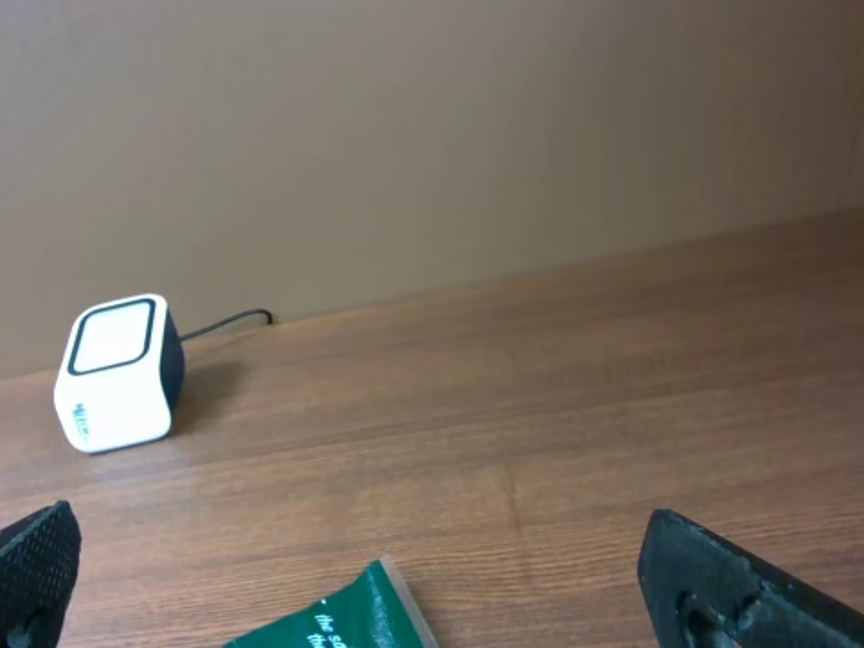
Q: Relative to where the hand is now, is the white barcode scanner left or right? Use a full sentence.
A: Aligning the TCP with the white barcode scanner requires a shift to the left.
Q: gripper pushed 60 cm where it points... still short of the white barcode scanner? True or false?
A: false
